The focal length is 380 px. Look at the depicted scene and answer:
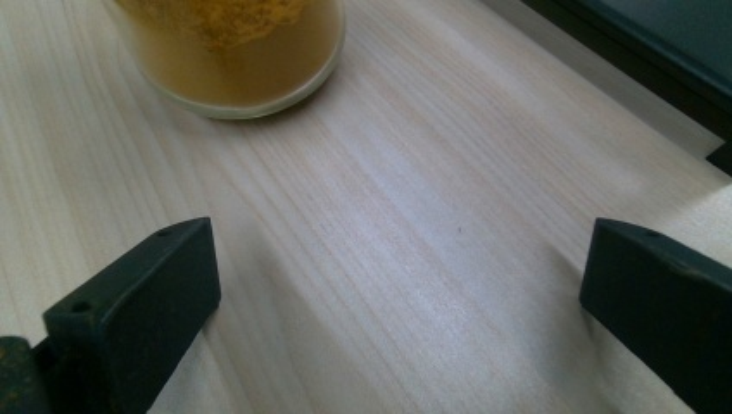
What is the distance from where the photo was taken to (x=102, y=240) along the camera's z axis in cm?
11.6

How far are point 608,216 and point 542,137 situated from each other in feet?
0.116

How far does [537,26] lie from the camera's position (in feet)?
0.532

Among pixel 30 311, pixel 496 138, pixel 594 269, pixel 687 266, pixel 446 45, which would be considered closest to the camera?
pixel 687 266

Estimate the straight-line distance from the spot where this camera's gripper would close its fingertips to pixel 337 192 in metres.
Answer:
0.025

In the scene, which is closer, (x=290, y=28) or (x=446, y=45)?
(x=290, y=28)

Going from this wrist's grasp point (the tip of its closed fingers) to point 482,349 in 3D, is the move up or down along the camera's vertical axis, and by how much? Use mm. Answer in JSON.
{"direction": "down", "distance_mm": 33}

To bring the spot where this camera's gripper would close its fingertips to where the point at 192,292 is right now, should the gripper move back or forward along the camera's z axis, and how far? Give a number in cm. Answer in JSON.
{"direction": "back", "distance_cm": 3.5}

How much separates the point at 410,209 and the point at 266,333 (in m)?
0.057

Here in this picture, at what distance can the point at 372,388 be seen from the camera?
0.322 ft

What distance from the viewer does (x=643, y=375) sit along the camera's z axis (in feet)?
0.331

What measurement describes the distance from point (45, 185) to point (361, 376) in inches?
4.75

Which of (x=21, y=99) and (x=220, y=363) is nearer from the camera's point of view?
(x=220, y=363)

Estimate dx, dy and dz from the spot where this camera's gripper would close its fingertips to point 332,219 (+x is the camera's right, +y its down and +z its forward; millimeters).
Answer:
(-19, -2, 8)

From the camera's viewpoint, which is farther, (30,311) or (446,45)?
(446,45)

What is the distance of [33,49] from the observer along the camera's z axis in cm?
15.3

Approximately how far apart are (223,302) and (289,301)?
19 mm

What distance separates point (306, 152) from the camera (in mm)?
132

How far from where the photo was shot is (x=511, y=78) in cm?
15.0

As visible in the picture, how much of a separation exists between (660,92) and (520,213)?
7.6cm

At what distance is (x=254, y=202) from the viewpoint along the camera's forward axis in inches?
4.82

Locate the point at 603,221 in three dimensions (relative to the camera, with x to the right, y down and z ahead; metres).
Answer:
(0.053, 0.003, 0.083)

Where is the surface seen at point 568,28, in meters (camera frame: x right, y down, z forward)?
(0.085, -0.074, 0.155)

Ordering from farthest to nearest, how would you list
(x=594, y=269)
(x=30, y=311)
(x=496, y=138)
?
(x=496, y=138) → (x=30, y=311) → (x=594, y=269)

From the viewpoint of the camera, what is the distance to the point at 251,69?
11.5cm

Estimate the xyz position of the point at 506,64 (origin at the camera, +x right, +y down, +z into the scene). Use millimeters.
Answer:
(58, -58, 153)
